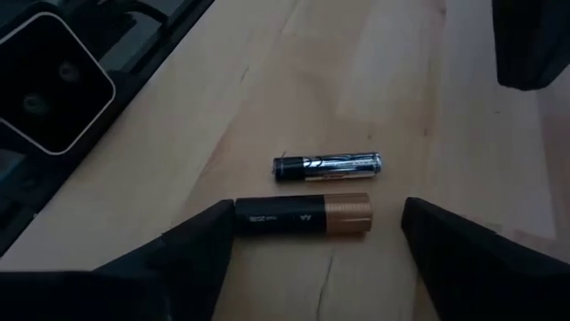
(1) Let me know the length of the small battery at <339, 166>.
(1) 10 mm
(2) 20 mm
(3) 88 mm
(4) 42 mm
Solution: (4)
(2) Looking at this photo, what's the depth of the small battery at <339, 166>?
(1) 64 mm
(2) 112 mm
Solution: (2)
